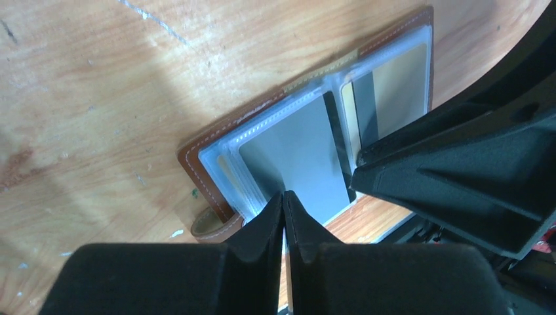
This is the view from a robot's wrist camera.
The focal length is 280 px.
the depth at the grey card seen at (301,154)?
About 15.0 centimeters
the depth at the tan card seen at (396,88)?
About 15.9 centimeters
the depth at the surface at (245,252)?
About 7.1 centimeters
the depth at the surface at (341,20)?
About 13.4 centimeters
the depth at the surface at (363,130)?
About 16.2 centimeters
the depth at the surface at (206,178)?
About 13.6 centimeters
